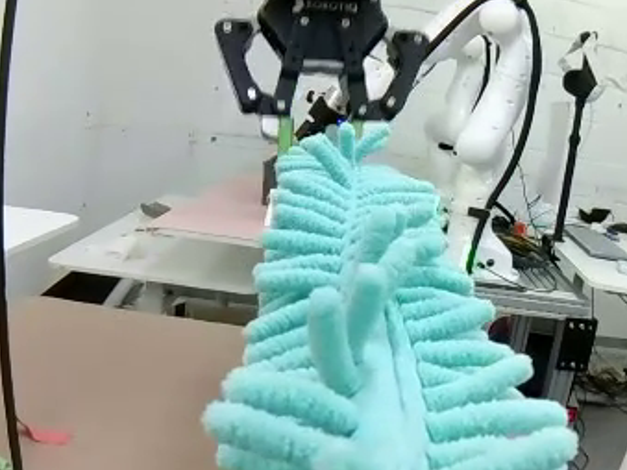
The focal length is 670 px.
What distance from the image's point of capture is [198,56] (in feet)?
10.68

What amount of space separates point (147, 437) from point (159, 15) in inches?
119.83

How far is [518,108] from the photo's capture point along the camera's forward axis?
159.1 centimetres

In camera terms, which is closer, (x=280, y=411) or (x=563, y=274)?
(x=280, y=411)

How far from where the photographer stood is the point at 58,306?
77.1cm

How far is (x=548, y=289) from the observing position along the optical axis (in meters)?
1.68

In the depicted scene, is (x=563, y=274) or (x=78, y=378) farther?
(x=563, y=274)

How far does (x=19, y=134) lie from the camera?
252.1cm

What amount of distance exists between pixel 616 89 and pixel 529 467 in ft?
11.38

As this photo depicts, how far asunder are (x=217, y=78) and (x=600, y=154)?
1965mm

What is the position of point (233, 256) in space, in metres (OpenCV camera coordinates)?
(-0.232, 0.060, 1.946)

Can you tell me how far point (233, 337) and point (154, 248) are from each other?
4.090ft

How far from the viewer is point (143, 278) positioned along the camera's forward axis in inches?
68.19

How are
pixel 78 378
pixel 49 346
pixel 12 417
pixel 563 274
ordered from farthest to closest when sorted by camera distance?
pixel 563 274, pixel 49 346, pixel 78 378, pixel 12 417

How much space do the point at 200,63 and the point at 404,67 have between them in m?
3.02

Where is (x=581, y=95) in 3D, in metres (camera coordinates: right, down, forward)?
(0.843, -0.454, 1.983)

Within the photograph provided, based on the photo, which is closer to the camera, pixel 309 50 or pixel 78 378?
pixel 309 50

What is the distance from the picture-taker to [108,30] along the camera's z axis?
3219 mm

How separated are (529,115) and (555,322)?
0.54 meters

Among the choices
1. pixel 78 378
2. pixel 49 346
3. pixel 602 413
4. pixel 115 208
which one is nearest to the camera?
pixel 78 378

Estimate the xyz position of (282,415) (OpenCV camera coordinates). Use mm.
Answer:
(-5, 28, 100)

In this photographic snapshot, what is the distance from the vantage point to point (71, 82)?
294.9 centimetres

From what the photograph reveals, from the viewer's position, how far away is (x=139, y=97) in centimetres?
330.7
